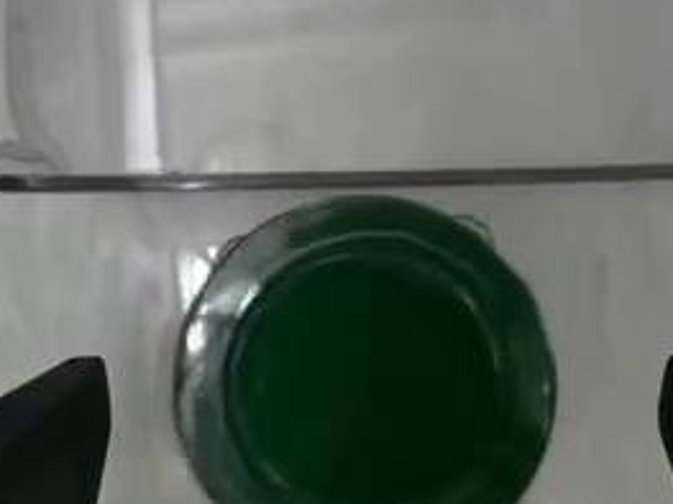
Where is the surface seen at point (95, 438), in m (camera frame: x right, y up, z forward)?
(-0.029, -0.023, 0.101)

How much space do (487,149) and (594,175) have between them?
0.03 m

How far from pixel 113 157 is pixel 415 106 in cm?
7.5

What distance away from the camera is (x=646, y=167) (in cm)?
20.1

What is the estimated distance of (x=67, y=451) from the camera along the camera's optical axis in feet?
0.30

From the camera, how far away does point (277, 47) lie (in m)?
0.20

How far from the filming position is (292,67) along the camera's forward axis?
0.669 ft

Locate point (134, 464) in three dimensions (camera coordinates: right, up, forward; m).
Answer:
(-0.049, -0.052, 0.201)

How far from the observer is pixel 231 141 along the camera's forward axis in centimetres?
20.4

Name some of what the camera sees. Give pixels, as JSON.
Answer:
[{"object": "green-lidded spice jar", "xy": [369, 385]}]

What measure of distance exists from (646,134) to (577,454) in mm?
78

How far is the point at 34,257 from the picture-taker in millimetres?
204

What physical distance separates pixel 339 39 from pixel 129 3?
5.3 centimetres

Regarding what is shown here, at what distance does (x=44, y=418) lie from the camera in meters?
0.09

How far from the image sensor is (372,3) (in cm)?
20.4
